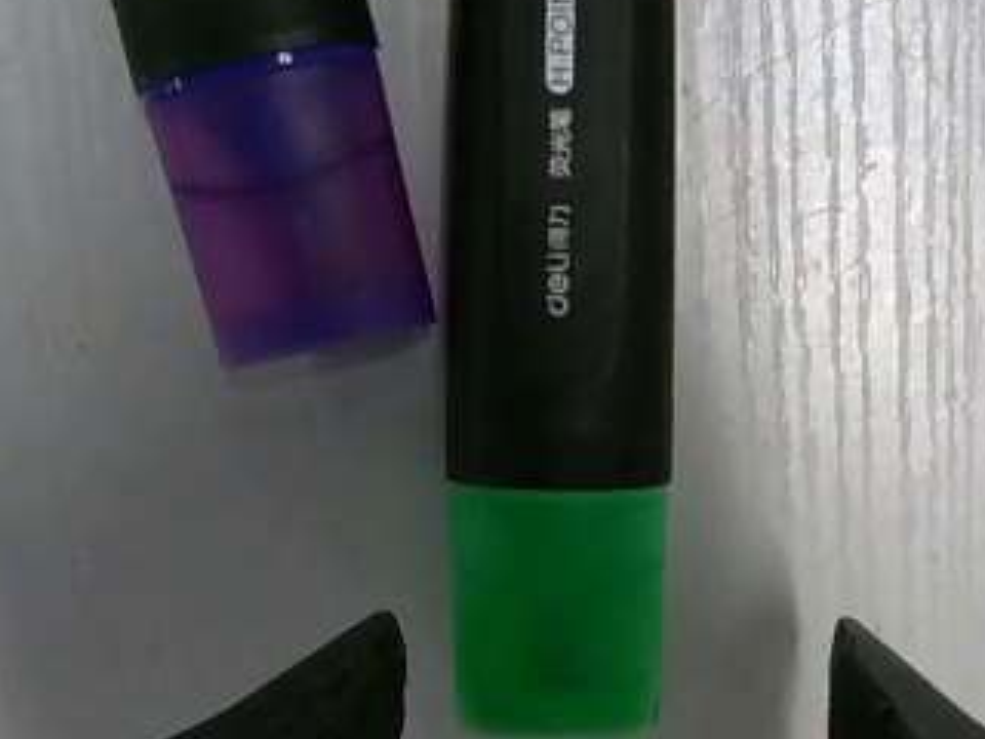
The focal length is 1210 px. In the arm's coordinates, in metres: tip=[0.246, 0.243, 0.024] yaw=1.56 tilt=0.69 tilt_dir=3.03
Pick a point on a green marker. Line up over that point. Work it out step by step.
Green marker: pixel (561, 220)
Spot straight below the gripper: (611, 648)
Offset right in the picture ≈ -0.006 m
Offset up in the picture ≈ 0.052 m
Picture right, in the arm's axes = (cos(yaw), sin(yaw)) = (cos(1.56), sin(1.56)) = (0.011, 1.000)
Picture up, in the arm's axes = (-sin(yaw), cos(yaw)) = (-1.000, 0.011)
Move = offset right * picture right + offset up * picture up = -0.006 * (0.011, 1.000) + 0.052 * (-1.000, 0.011) = (-0.052, -0.005) m
New position = tip + move = (0.246, 0.243) + (-0.052, -0.005) = (0.194, 0.238) m
Distance to move = sqrt((-0.052)^2 + (-0.005)^2) = 0.052 m
Already lined up (within 0.02 m)? 0.052 >= 0.02, so no
